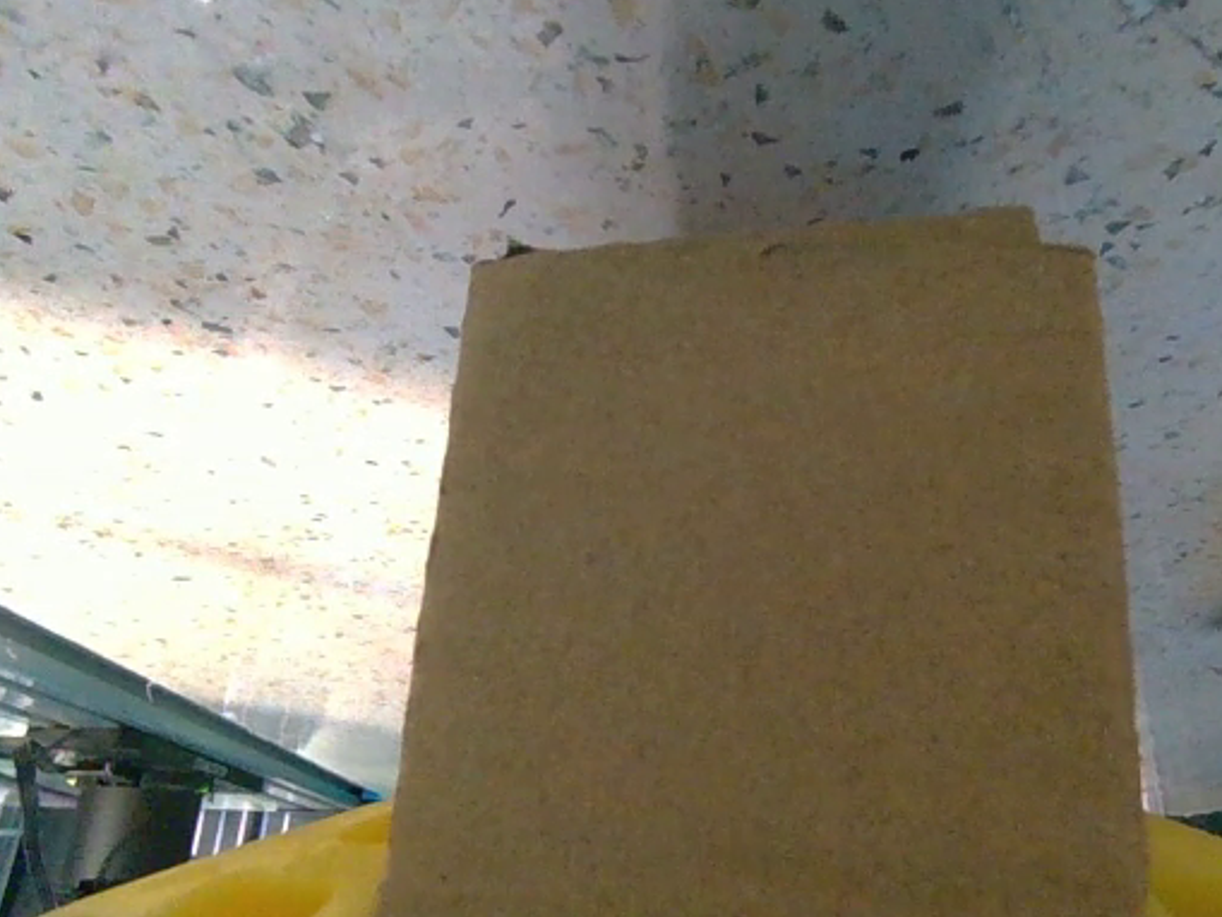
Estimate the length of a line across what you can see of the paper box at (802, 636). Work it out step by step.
Physical size ≈ 5.1 cm
Edges: (418, 636), (1127, 636)
Size in the image = 1127 - 418 = 709 px
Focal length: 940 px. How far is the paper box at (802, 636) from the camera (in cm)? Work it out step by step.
Distance = focal length * physical size / size in the image = 940 * 5.1 / 709 = 6.8 cm
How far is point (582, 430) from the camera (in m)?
0.07
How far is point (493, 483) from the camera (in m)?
0.07
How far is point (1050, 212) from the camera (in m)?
0.12
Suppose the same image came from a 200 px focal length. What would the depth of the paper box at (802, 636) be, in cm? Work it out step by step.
Distance = focal length * physical size / size in the image = 200 * 5.1 / 709 = 1.4 cm
